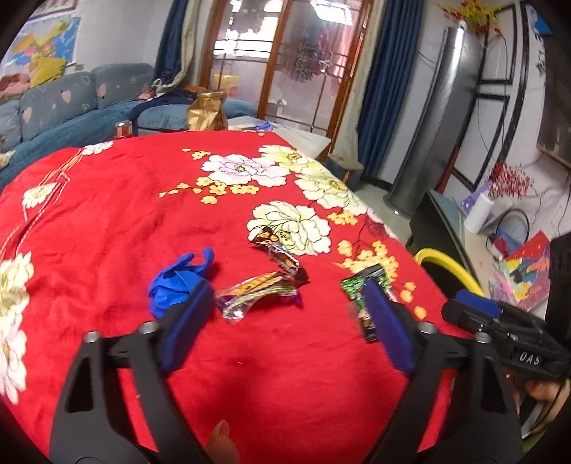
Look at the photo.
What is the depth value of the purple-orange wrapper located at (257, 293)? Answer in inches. 7.0 in
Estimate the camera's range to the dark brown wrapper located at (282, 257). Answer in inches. 9.1 in
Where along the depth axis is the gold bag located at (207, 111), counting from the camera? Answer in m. 0.798 m
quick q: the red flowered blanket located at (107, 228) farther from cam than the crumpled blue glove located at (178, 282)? Yes
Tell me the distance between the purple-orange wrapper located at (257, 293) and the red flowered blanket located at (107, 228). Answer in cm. 19.9 cm
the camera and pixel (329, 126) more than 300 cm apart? No
